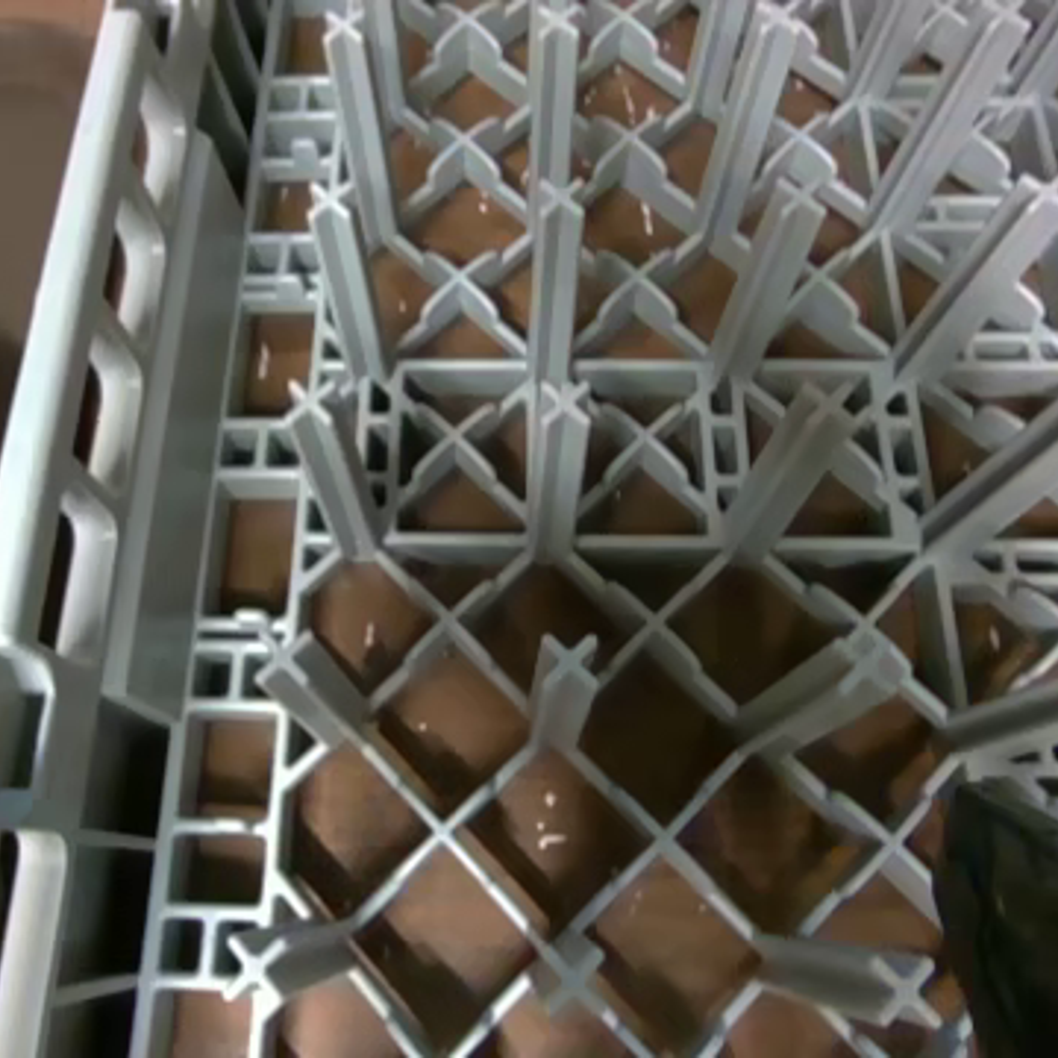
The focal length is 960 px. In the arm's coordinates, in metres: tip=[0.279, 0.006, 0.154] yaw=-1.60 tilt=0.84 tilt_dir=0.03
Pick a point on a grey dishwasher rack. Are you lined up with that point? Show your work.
Grey dishwasher rack: at (545, 442)
Going straight down, the gripper lands at: (489, 910)
Gap right in the image ≈ 0.015 m
Gap up in the image ≈ 0.091 m
Image right, in the arm's axes = (cos(yaw), sin(yaw)) = (cos(-1.60), sin(-1.60)) = (-0.029, -1.000)
Image up, in the arm's axes = (-sin(yaw), cos(yaw)) = (1.000, -0.029)
Move = gap right × image right + gap up × image up = 0.015 × (-0.029, -1.000) + 0.091 × (1.000, -0.029) = (0.091, -0.018) m
New position = tip + move = (0.279, 0.006) + (0.091, -0.018) = (0.370, -0.012) m
Distance to move = √(0.091² + (-0.018)²) = 0.093 m
Lined up (within 0.02 m)? 0.093 ≥ 0.02, so no
